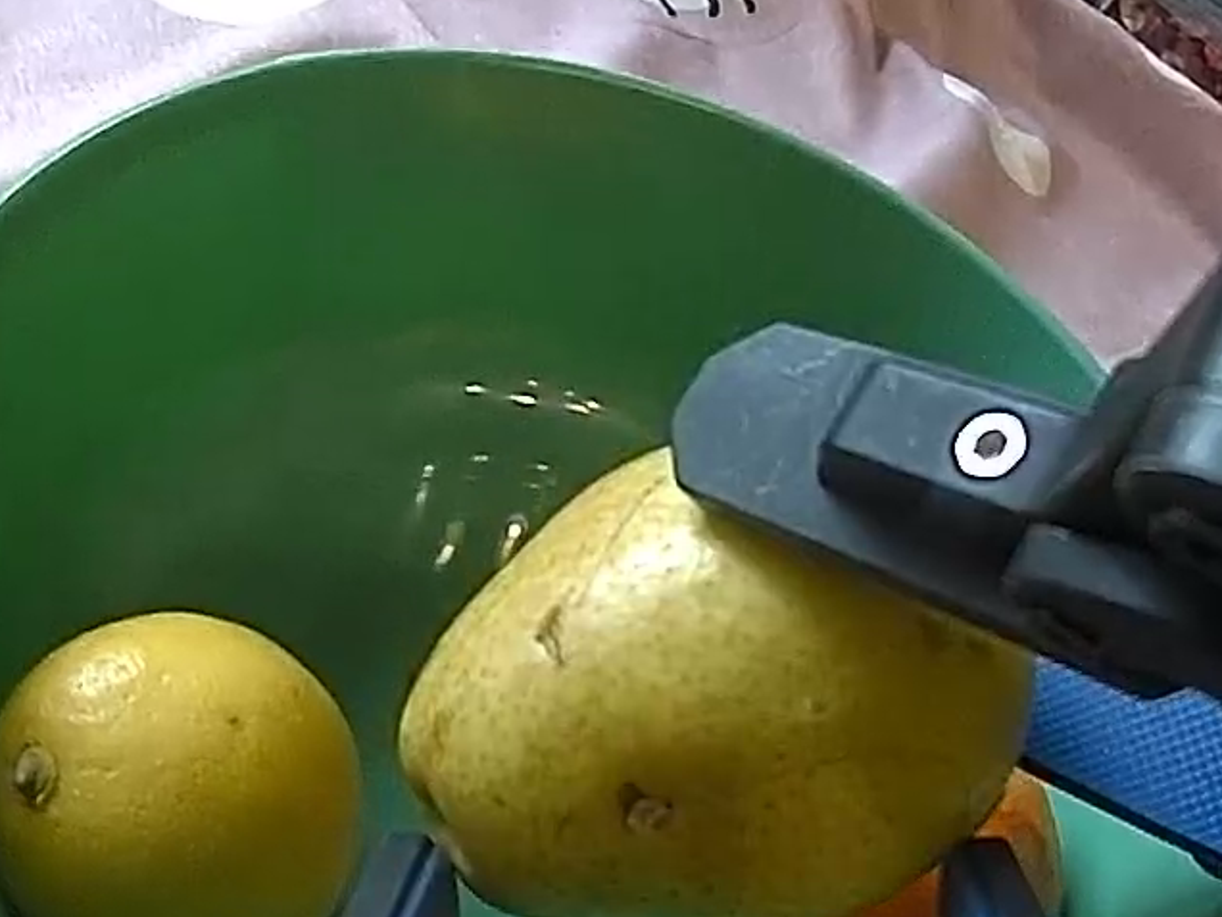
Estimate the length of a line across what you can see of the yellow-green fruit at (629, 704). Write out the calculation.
Real span: about 5.0 cm
Edge pixels: (464, 613), (925, 870)
Span in the image = sqrt((925 - 464)^2 + (870 - 613)^2) = 528 px
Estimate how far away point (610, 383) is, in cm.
23.9
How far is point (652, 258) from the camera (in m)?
0.228
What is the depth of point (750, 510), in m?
0.096
